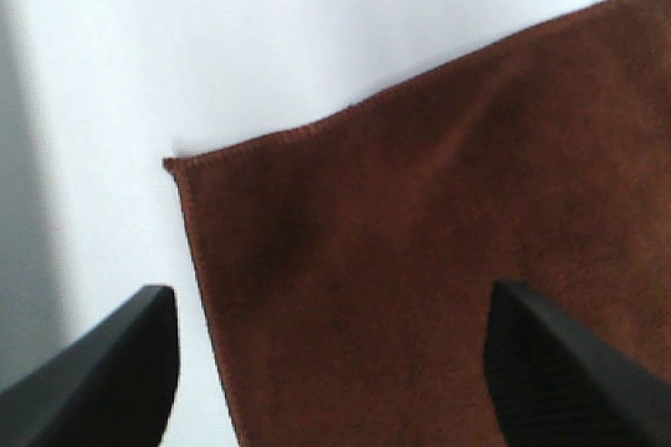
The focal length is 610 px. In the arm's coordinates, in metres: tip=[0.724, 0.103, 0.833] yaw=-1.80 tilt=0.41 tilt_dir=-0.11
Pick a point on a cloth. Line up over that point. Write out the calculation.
Cloth: at (457, 268)
Going straight down, the gripper lands at: (338, 267)
Offset right in the picture: about 0.043 m
Offset up in the picture: about 0.000 m
Picture right, in the arm's axes = (cos(yaw), sin(yaw)) = (cos(-1.80), sin(-1.80)) = (-0.227, -0.974)
Picture up, in the arm's axes = (-sin(yaw), cos(yaw)) = (0.974, -0.227)
Move = offset right * picture right + offset up * picture up = 0.043 * (-0.227, -0.974) + 0.000 * (0.974, -0.227) = (-0.010, -0.042) m
New position = tip + move = (0.724, 0.103) + (-0.010, -0.042) = (0.714, 0.061) m
Length of the move = sqrt((-0.010)^2 + (-0.042)^2) = 0.043 m
Lined up before moving (within 0.02 m)? 0.043 >= 0.02, so no
